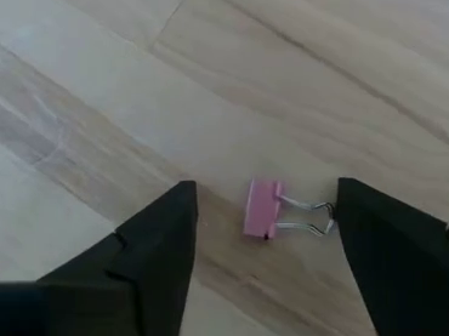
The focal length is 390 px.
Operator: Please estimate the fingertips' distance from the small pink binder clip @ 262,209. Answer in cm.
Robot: ~0.6 centimeters.
